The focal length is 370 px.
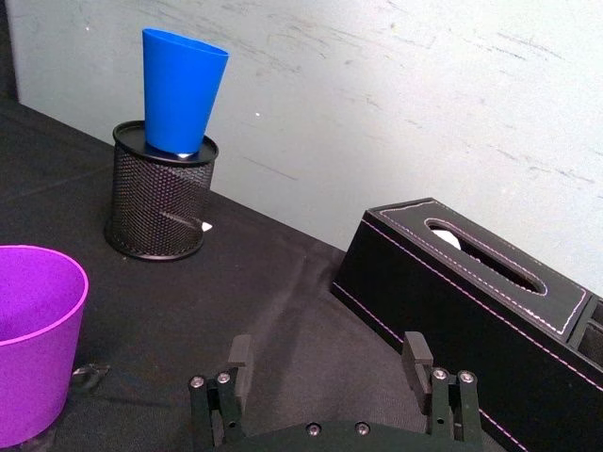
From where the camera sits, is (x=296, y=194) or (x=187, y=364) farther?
(x=296, y=194)

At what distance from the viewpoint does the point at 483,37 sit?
53.6 cm

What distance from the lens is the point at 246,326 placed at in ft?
0.96

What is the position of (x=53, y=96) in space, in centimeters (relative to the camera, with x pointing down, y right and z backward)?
(-30.7, -58.4, -86.6)

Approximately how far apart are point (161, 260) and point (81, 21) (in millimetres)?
715

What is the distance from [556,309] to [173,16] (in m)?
0.75

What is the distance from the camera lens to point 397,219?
32.2cm

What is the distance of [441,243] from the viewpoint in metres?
0.31

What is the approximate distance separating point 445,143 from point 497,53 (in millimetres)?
146

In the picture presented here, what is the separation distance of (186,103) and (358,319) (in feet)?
0.77

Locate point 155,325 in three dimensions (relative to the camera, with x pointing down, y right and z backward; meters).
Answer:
(0.072, -0.105, -0.268)

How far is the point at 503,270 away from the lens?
33.1cm

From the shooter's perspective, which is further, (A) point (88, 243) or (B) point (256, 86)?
(B) point (256, 86)

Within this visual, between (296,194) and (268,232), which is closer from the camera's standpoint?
(268,232)

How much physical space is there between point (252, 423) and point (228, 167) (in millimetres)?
610

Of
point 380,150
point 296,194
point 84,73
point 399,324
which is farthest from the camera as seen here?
point 84,73

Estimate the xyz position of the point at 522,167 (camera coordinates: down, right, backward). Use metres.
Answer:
(-0.094, 0.350, -0.581)

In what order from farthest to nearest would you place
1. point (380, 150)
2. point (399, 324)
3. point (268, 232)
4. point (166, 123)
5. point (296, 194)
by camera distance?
point (296, 194) > point (380, 150) > point (268, 232) > point (399, 324) > point (166, 123)

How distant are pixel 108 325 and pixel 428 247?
0.796 ft

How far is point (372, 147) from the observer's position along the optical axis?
0.65m

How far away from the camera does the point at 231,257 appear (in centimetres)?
36.5

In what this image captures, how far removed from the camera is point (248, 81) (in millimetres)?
686

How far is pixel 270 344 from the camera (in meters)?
0.29
